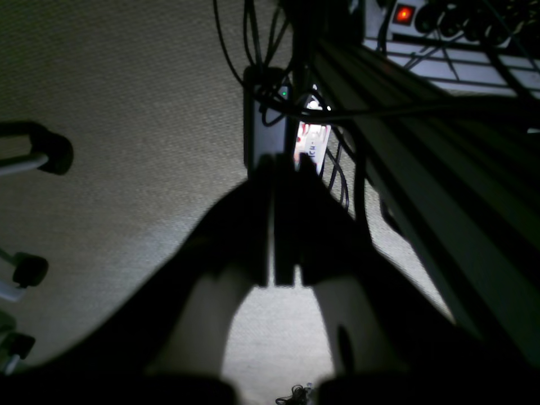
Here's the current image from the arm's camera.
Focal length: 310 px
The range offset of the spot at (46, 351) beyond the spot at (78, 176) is 15 inches.
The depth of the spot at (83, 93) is 23 inches.
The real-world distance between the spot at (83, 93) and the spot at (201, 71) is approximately 9 inches.
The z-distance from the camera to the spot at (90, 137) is 25 inches.
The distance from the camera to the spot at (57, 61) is 22 inches.
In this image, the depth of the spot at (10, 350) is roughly 40 inches.
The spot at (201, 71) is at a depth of 22 inches.
